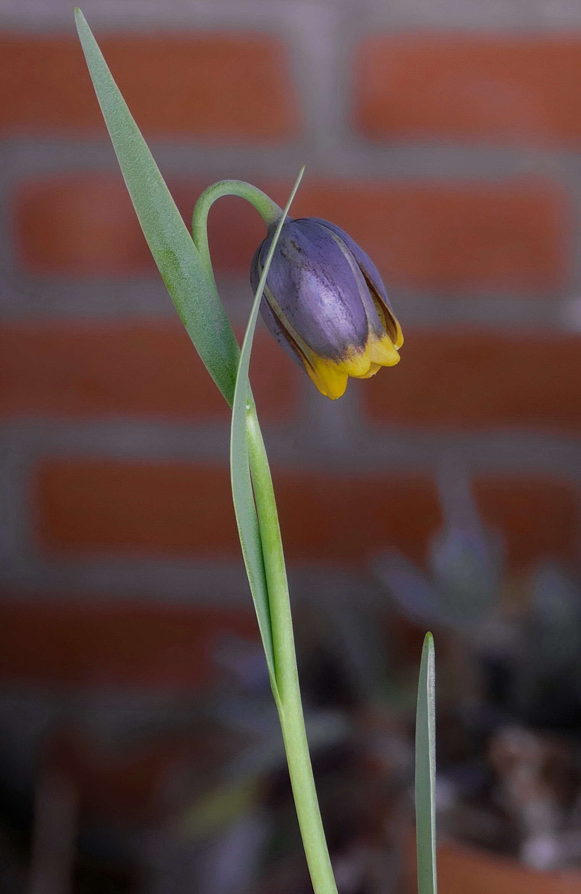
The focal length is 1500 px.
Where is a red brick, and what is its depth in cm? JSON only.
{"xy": [364, 210], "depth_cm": 53.9}
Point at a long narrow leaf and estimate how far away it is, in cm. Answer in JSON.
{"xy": [244, 467], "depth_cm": 25.7}
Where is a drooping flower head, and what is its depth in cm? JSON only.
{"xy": [327, 305], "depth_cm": 27.0}
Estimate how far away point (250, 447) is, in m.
0.258
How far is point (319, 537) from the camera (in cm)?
60.3
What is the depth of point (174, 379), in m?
0.578
